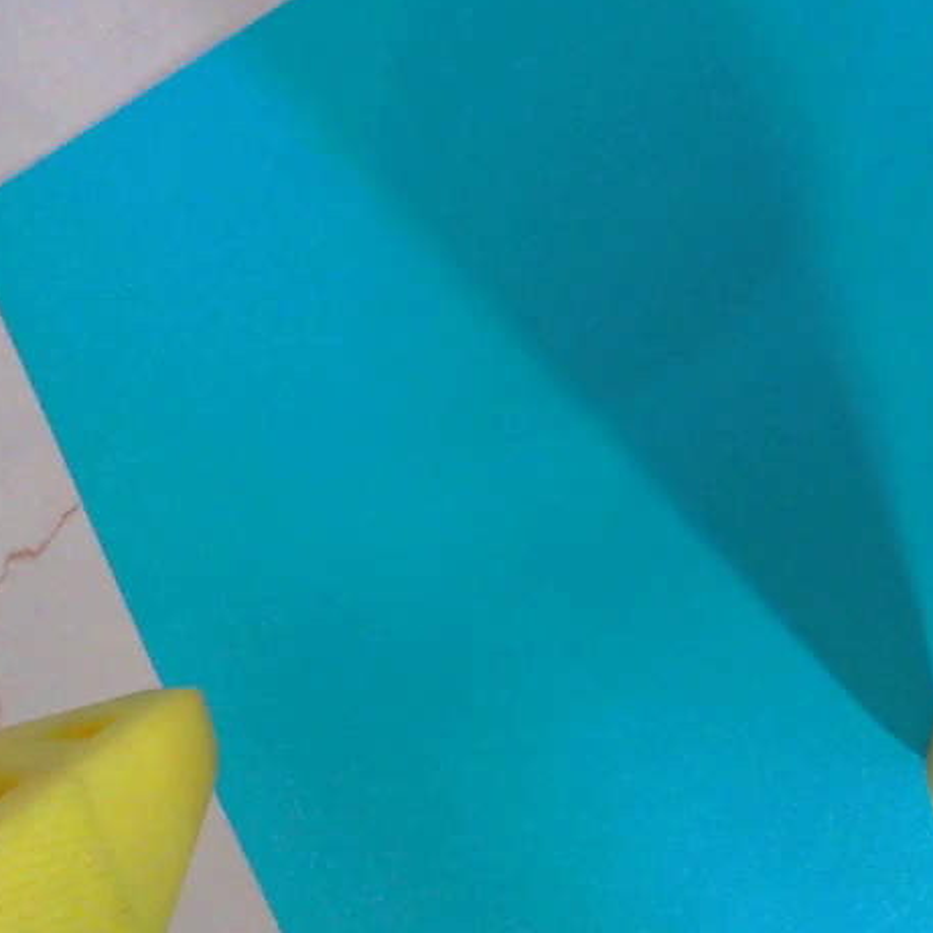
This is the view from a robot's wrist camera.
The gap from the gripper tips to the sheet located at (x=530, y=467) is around 3 cm.
